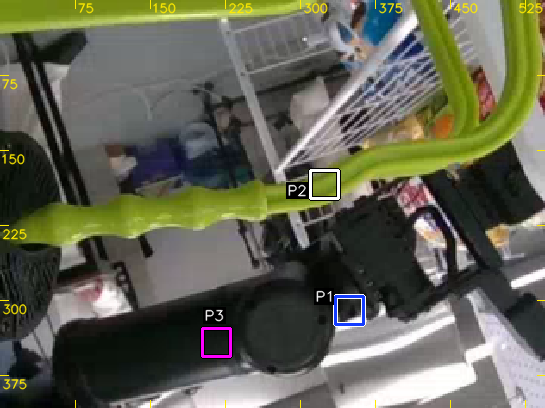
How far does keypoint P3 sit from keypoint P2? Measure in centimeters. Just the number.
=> 26.0
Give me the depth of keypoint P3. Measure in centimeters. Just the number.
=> 41.8
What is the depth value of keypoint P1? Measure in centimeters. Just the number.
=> 44.2
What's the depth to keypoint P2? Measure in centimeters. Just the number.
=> 18.6
